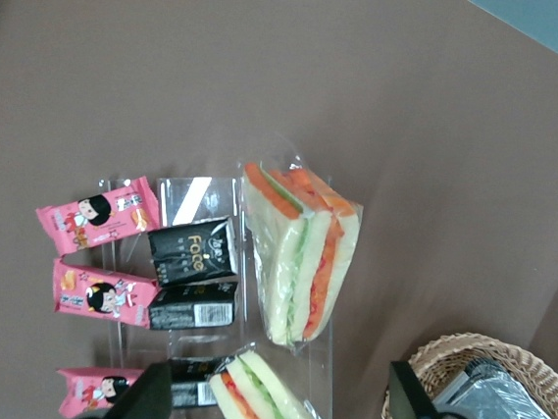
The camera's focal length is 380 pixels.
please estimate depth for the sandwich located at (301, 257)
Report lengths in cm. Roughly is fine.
23 centimeters

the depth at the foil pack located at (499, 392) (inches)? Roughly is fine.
17 inches

